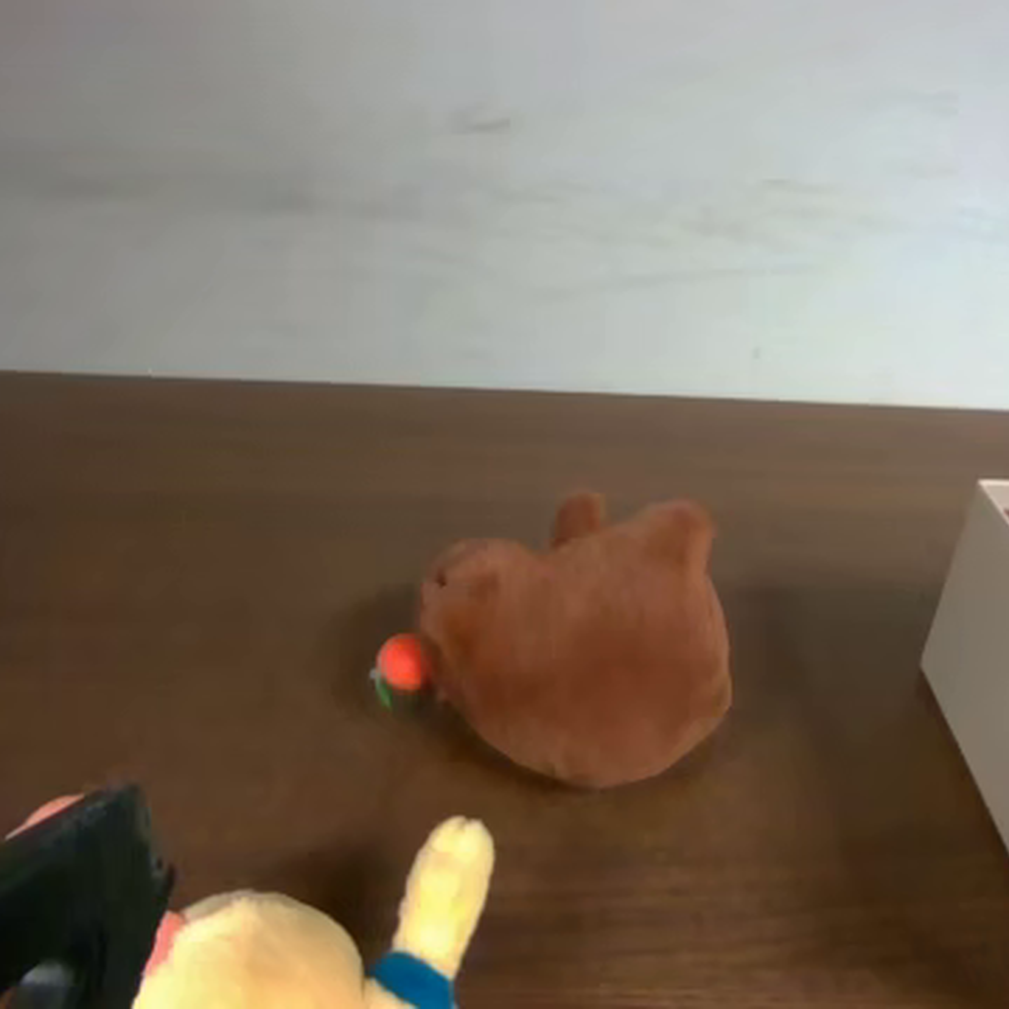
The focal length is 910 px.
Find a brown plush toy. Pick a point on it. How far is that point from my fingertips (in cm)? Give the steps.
Where the fingertips would meet: at (593, 828), depth ≈ 9.5 cm
Brown plush toy: at (578, 648), depth ≈ 29.7 cm
Forward = object depth - fingertip depth = 29.7 - 9.5 = 20.2 cm
Right of the fingertips ≈ -0.7 cm
Down from the fingertips ≈ 1.3 cm
Total distance = sqrt(forward^2 + right^2 + down^2) = sqrt(20.2^2 + (-0.7)^2 + 1.3^2) = 20.3 cm
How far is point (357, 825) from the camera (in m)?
0.303
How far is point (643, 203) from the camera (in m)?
0.569
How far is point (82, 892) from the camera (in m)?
0.081
